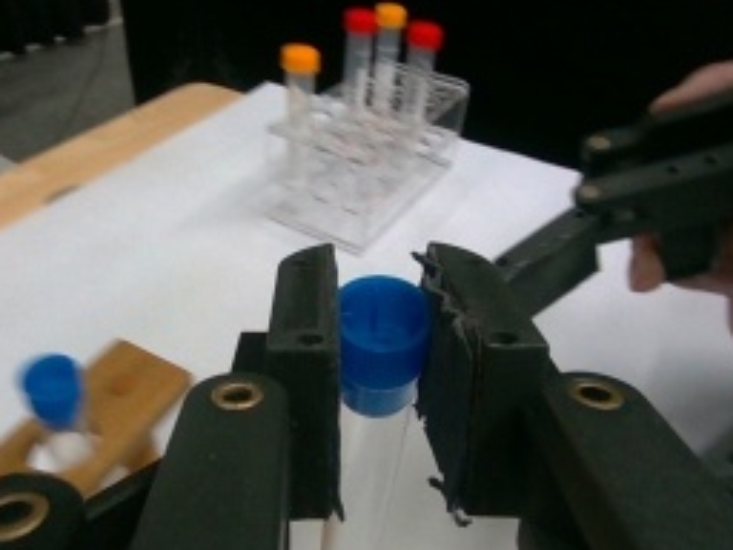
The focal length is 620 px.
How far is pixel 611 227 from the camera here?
0.19 meters

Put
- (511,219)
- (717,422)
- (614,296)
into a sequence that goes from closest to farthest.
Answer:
(717,422), (614,296), (511,219)

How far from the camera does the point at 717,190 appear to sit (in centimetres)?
18.8

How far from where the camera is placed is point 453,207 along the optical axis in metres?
0.48

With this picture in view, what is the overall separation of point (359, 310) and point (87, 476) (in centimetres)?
13.2

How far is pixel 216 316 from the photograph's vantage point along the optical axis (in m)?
0.37

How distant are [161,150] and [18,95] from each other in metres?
1.81

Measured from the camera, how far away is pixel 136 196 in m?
0.46

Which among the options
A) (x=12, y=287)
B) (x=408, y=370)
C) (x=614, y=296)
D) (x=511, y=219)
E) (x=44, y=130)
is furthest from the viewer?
(x=44, y=130)

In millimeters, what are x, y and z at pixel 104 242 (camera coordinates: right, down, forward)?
(-180, -23, 412)

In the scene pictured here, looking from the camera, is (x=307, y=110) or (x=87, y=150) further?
(x=87, y=150)

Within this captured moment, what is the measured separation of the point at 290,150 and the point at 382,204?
89mm

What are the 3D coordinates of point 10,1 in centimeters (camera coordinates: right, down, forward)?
(-123.5, -94.9, 204.5)

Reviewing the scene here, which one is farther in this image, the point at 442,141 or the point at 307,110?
the point at 442,141

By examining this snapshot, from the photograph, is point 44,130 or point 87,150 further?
point 44,130

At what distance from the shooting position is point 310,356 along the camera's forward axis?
0.252 feet

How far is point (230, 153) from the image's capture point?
522 mm

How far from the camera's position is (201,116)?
0.61 m

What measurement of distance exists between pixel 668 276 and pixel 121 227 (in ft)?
1.14

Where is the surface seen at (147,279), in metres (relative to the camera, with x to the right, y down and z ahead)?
(-0.140, 0.003, 0.387)

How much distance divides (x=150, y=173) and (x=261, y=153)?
0.10m

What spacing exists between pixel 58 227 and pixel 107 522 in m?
0.41

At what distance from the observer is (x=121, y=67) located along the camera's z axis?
2.21 meters
